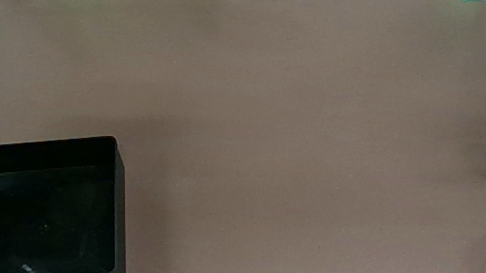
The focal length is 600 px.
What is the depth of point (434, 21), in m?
1.236
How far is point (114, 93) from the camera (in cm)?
118.3
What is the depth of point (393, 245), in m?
1.083
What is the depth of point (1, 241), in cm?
108.0
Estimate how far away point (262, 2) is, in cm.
123.3
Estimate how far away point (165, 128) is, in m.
1.159
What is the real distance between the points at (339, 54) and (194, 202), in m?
0.419
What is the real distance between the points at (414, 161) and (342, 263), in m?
0.245
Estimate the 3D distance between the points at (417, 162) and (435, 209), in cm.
9.7
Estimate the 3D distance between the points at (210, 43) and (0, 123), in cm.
43.8
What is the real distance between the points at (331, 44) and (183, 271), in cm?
54.1
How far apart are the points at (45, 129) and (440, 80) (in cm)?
77.4
